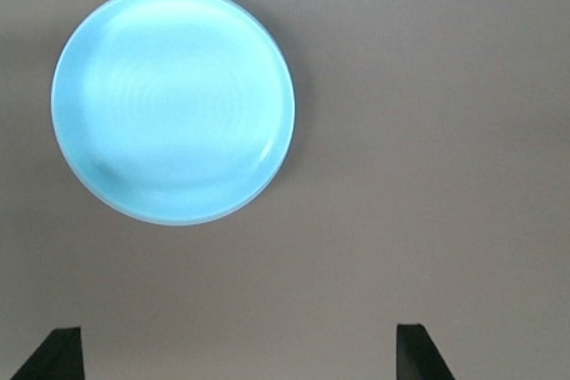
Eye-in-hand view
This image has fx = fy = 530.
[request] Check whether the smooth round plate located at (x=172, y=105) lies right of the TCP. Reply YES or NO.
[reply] NO.
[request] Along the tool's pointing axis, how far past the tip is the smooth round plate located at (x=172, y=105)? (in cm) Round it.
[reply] About 27 cm.
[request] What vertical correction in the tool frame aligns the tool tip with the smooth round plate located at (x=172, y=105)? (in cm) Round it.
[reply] Up 6 cm.
